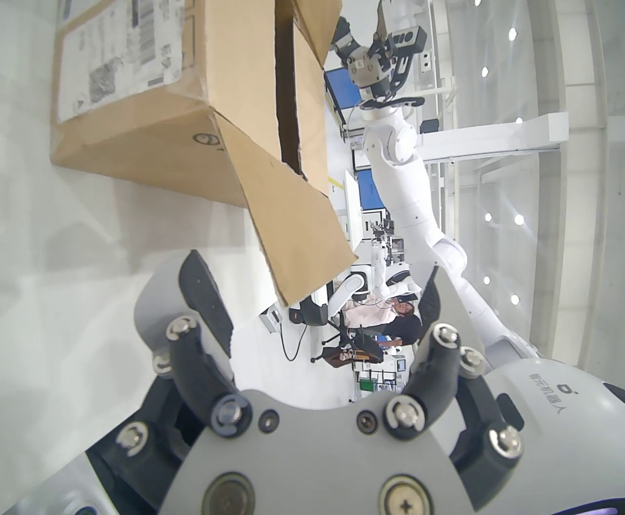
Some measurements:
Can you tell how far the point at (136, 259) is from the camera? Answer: 24.1 cm
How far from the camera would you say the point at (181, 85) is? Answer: 12.7 cm
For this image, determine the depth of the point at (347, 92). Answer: 431.4 cm
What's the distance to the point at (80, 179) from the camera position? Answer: 19.4 cm
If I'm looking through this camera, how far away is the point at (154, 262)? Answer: 26.0 cm
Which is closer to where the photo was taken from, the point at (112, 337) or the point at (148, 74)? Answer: the point at (148, 74)
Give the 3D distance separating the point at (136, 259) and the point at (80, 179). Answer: 8.8 cm
